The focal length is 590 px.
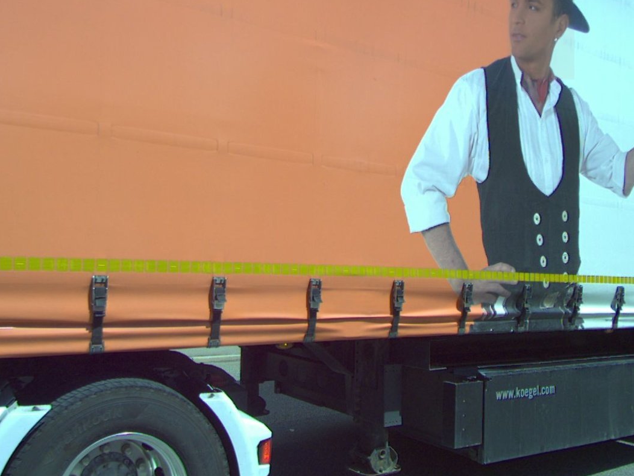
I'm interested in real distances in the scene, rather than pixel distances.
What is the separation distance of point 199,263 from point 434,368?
2.58m

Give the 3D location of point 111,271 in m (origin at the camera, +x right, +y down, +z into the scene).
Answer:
(-0.82, 0.13, 2.28)

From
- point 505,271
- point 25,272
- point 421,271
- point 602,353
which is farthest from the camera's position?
point 602,353

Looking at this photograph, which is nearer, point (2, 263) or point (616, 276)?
point (2, 263)

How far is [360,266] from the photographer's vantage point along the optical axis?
327 centimetres

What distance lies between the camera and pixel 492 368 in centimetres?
423

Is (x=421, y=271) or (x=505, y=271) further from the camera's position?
(x=505, y=271)

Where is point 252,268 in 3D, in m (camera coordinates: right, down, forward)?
(-0.35, 0.16, 3.14)

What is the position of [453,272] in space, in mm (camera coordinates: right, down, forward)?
(799, 207, 3661)

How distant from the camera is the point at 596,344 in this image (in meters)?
5.50

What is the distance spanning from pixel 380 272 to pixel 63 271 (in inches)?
67.3

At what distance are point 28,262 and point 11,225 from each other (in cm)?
16

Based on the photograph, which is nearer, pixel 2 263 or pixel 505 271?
pixel 2 263

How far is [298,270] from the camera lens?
115 inches

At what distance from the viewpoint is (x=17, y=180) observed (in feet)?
6.97

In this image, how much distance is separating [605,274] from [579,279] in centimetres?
30

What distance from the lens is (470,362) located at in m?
4.45

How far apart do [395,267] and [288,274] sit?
2.44ft

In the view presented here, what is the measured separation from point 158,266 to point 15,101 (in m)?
1.03

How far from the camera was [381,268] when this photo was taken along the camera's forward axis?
3.28 metres

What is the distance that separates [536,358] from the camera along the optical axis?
16.2 feet

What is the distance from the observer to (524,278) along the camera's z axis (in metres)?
4.09

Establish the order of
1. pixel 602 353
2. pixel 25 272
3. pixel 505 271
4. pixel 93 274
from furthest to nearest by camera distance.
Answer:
pixel 602 353
pixel 505 271
pixel 93 274
pixel 25 272
